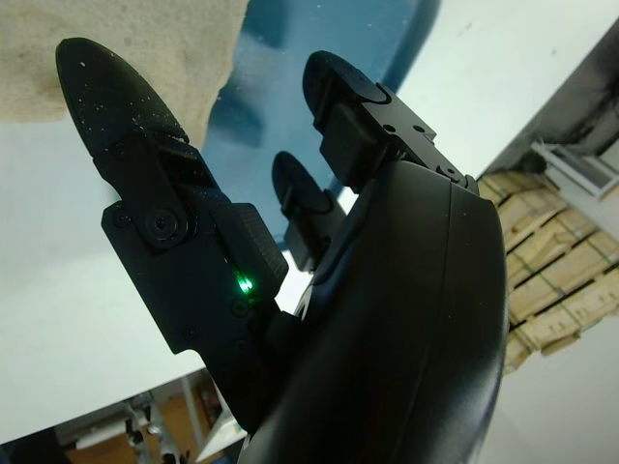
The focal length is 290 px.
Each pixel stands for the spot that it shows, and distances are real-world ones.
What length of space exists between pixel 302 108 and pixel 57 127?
137mm

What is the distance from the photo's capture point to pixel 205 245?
6.8 centimetres

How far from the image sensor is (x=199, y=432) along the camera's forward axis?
2.19m

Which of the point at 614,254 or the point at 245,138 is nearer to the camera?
the point at 245,138

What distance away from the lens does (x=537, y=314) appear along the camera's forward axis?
8.960 feet

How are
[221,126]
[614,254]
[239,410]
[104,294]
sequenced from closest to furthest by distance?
[239,410], [221,126], [104,294], [614,254]

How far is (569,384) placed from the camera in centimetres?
265.9

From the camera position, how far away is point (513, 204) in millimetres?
2627

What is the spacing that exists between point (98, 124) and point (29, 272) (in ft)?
0.64

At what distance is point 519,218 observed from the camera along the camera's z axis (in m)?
2.58

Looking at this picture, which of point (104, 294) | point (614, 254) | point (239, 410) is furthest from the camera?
point (614, 254)

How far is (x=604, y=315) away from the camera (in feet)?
7.78

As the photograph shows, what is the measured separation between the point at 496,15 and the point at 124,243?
30.1cm

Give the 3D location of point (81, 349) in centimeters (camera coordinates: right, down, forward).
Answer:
(-22.1, 12.5, 29.3)

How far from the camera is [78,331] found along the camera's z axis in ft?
0.88

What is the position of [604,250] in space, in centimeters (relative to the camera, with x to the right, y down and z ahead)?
(260.5, 20.4, 240.7)

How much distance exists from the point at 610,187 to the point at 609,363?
1.57 metres

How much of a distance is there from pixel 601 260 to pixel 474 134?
314.6cm

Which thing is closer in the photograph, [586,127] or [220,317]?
[220,317]

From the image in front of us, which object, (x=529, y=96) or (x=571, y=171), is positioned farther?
(x=571, y=171)

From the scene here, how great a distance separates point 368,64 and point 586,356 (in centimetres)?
376.7

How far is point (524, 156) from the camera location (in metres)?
2.88

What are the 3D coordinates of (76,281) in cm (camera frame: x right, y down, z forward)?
(-17.1, 4.2, 22.2)
